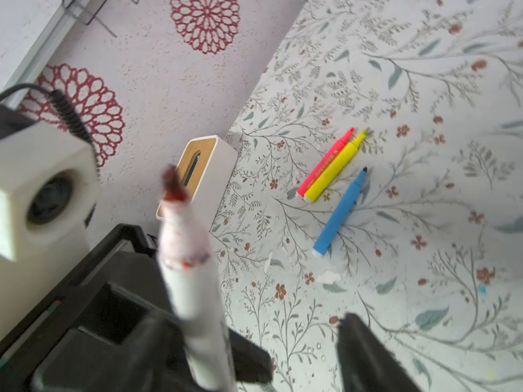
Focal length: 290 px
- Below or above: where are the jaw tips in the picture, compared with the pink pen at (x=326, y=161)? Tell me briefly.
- The jaw tips appear below the pink pen at (x=326, y=161) in the picture.
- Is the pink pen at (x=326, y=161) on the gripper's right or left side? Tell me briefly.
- The answer is right.
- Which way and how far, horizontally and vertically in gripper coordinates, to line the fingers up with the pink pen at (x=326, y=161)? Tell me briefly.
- Go 109 mm right and 95 mm down.
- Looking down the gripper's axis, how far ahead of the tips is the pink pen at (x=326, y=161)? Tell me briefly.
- 309 mm forward.
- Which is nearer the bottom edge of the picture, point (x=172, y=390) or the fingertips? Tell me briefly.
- Point (x=172, y=390) is closer to the bottom edge than the fingertips.
